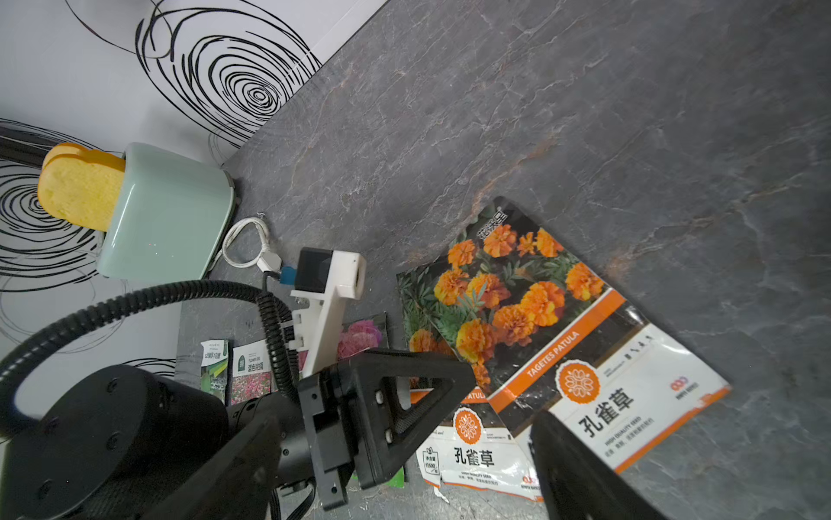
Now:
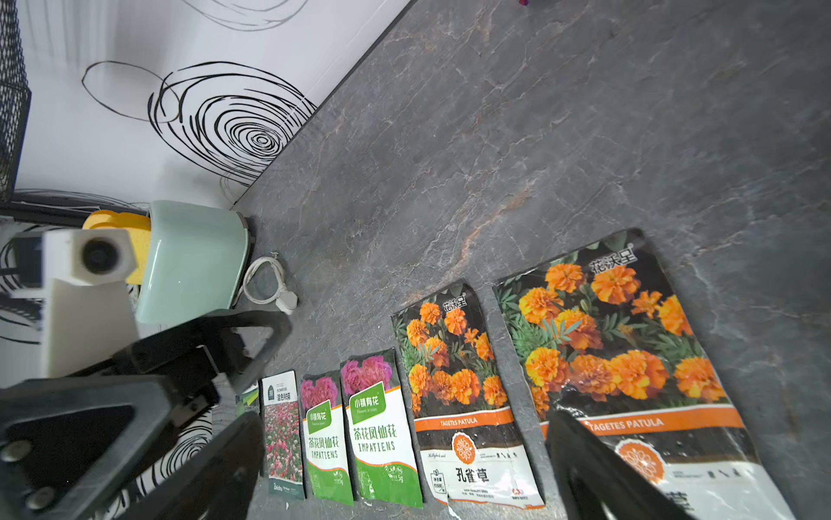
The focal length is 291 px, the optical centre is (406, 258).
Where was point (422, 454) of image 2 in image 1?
hidden
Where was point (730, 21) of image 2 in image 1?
out of view
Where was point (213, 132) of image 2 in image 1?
[206, 79]
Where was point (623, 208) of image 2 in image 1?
[662, 153]
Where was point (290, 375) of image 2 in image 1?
[264, 343]
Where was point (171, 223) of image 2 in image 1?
[148, 167]
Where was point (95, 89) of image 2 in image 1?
[76, 5]
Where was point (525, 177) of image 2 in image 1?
[550, 124]
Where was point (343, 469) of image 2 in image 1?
hidden
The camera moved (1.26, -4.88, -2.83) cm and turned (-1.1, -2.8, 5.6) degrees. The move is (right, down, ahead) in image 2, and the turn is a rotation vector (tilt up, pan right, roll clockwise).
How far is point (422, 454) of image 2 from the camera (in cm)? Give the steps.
Same point in image 1: hidden, so can't triangulate
Estimated depth ≈ 29.7 cm
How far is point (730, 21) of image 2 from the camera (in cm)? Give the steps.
Same point in image 1: out of view, so can't triangulate
Estimated depth ≈ 17.5 cm
